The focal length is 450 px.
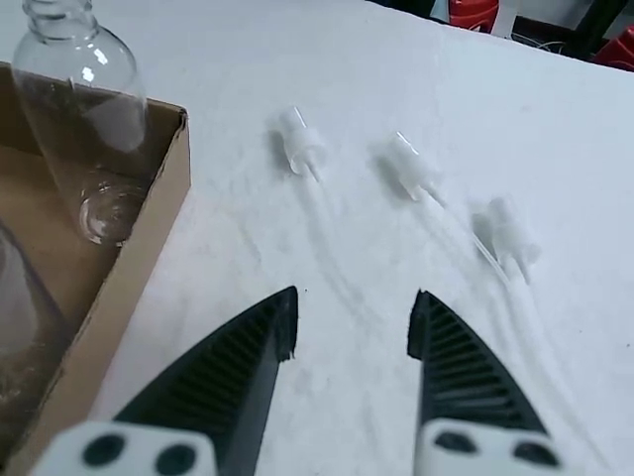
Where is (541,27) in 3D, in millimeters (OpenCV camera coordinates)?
(869, -854, 1813)

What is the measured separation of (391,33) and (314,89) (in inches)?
4.28

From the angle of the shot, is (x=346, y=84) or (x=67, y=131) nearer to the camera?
(x=67, y=131)

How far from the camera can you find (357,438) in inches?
7.45

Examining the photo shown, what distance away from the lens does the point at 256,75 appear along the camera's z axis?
0.312 metres

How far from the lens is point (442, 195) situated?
0.918ft

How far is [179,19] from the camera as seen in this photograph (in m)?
0.332

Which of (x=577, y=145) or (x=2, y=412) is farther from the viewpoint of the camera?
(x=577, y=145)

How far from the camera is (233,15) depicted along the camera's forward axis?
1.140ft

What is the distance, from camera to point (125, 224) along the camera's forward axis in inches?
8.34

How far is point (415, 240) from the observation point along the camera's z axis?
25.6 centimetres

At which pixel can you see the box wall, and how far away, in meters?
(150, 219), 0.190 meters

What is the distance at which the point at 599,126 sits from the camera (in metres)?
0.354

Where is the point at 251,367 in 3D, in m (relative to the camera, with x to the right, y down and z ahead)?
(-0.017, 0.029, 0.099)

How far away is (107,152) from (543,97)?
331 mm

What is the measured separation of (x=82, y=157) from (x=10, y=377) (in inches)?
3.69

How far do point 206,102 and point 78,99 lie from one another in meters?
0.145

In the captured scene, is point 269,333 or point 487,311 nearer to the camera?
point 269,333
